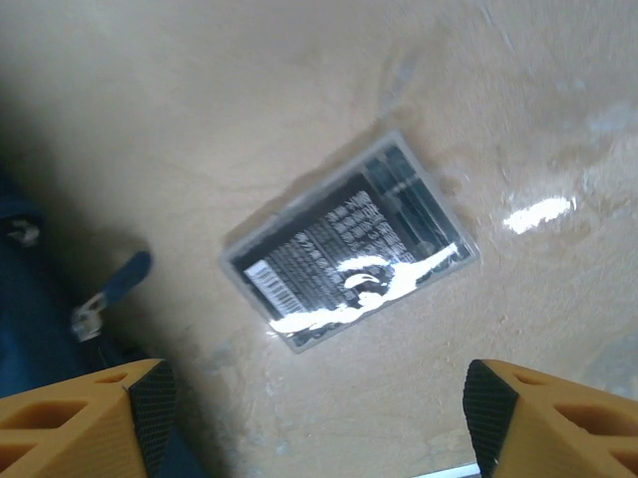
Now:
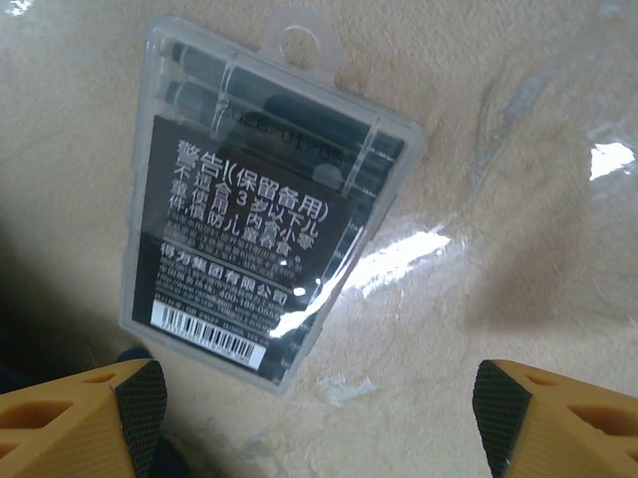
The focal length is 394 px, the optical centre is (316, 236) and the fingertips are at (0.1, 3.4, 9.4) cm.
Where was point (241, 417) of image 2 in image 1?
[215, 323]
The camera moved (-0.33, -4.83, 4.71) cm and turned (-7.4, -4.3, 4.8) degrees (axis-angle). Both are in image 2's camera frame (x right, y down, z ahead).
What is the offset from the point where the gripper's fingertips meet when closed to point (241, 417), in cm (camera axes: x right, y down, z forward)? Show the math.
In image 1: (215, 323)
Lens distortion: small
Corrected for the turn = (215, 323) rotated by (7.4, 4.3, -4.8) degrees = (253, 277)
Disparity in y = 277 - 417 = -140 px
Pixels from centre = 277 - 236 = 41 px
Depth = (focal length × move down - pixels from centre × move ahead) / disparity = (394 × (-4.83) - 41 × 4.71) / (-140) = (-1903.02 - 193.11) / (-140) = -2096.13 / (-140) = 15.0 cm
Right of the camera = (x - centre x) × depth / focal length = (241 - 316) × 15.0 / 394 = -2.9 cm
Down from the camera = (y - centre y) × depth / focal length = (417 - 236) × 15.0 / 394 = 6.9 cm
From the fingertips = (right, down, depth) - fingertips = (-2.9, 6.9, 15.0) - (0.1, 3.4, 9.4) = (-3.0, 3.5, 5.6) cm
Between the fingers? no
